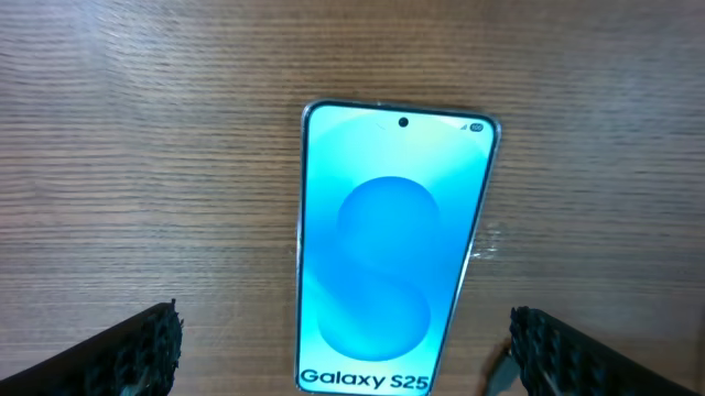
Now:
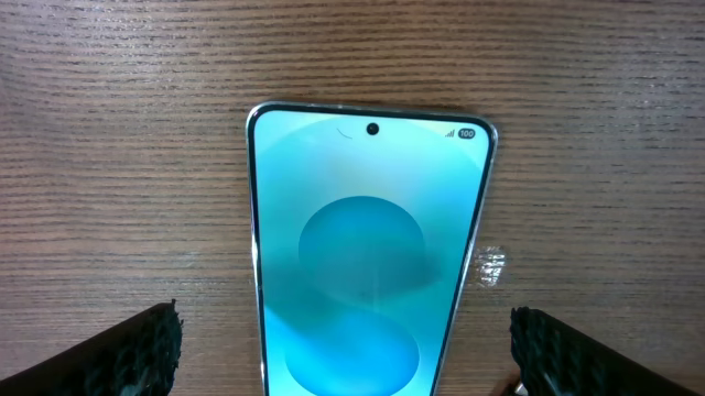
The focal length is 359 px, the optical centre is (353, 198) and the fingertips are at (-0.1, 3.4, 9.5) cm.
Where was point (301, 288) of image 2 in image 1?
[337, 256]
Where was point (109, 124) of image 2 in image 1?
[187, 115]
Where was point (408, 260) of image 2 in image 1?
[426, 233]
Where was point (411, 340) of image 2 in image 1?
[424, 304]
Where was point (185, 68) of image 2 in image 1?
[255, 71]
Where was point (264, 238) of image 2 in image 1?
[310, 211]
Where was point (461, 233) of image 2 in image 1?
[469, 210]
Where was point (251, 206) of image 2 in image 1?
[300, 184]
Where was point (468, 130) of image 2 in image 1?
[478, 124]
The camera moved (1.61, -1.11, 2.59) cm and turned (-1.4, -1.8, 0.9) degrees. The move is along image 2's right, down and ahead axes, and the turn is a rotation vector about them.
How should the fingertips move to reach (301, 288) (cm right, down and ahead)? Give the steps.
In image 1: (337, 256)
Lens distortion: small
Without the rotation = (337, 256) rotated by (1.4, 1.8, -0.9) degrees = (349, 247)
Shift in x = 349 − 301 = 48 px
Pixels from centre = 349 − 353 = -4 px
Depth = (focal length × move right − pixels from centre × move ahead) / shift = (359 × 1.61 − (-4) × 2.59) / 48 = (577.99 − (-10.36)) / 48 = 588.35 / 48 = 12.3 cm
Right of the camera = (x − centre x) × depth / focal length = (301 − 353) × 12.3 / 359 = -1.8 cm
Down from the camera = (y − centre y) × depth / focal length = (288 − 198) × 12.3 / 359 = 3.1 cm
Offset = (right, down, depth) − fingertips = (-1.8, 3.1, 12.3) − (-0.1, 3.4, 9.5) = (-1.7, -0.3, 2.8) cm
Between the fingers? no
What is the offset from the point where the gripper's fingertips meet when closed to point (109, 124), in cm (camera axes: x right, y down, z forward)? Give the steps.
In image 1: (187, 115)
Lens distortion: small
Without the rotation = (187, 115) rotated by (1.4, 1.8, -0.9) degrees = (198, 109)
Shift in x = 198 − 109 = 89 px
Pixels from centre = 198 − 353 = -155 px
Depth = (focal length × move right − pixels from centre × move ahead) / shift = (359 × 1.61 − (-155) × 2.59) / 89 = (577.99 − (-401.45)) / 89 = 979.44 / 89 = 11.0 cm
Right of the camera = (x − centre x) × depth / focal length = (109 − 353) × 11.0 / 359 = -7.5 cm
Down from the camera = (y − centre y) × depth / focal length = (124 − 198) × 11.0 / 359 = -2.3 cm
Offset = (right, down, depth) − fingertips = (-7.5, -2.3, 11.0) − (-0.1, 3.4, 9.5) = (-7.4, -5.7, 1.5) cm
Between the fingers? no
